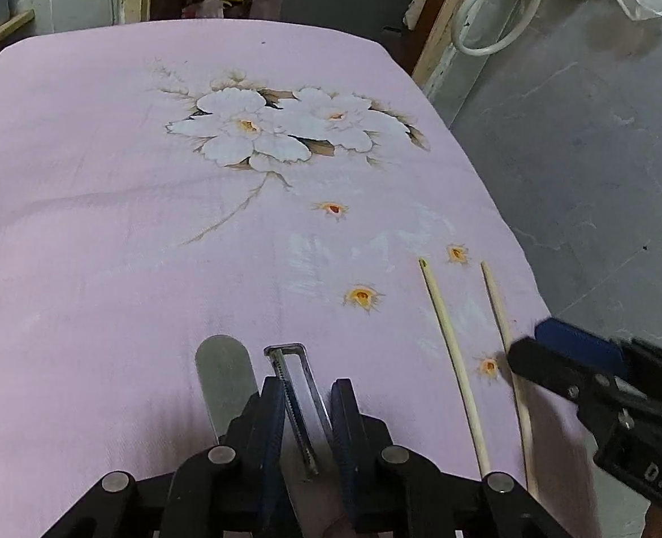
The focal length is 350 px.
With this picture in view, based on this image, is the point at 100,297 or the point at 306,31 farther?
the point at 306,31

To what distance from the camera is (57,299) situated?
0.374 feet

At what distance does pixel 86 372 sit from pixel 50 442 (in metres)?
0.03

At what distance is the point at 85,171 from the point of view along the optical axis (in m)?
0.16

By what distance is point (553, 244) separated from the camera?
609 millimetres

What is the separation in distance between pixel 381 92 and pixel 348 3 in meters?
0.89

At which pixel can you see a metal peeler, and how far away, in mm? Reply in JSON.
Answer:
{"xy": [299, 404], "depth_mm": 120}

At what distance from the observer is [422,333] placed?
0.498ft

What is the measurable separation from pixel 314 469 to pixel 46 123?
0.901 feet

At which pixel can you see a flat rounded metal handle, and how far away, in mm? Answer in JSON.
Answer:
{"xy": [225, 382], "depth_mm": 117}

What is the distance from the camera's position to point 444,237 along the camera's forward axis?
0.19 meters

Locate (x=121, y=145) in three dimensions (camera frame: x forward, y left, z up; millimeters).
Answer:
(176, 125, 79)

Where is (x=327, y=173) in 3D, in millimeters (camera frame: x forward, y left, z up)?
(201, 2, 57)

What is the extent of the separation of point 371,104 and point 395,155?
0.07m

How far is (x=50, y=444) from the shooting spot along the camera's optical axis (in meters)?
0.08

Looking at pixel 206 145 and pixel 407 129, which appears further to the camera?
pixel 407 129

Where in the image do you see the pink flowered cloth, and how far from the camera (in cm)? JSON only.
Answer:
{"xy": [98, 224], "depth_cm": 14.0}

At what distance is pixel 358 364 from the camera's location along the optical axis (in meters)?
0.14

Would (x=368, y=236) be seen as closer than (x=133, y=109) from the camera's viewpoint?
Yes

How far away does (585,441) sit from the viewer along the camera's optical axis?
0.14 meters
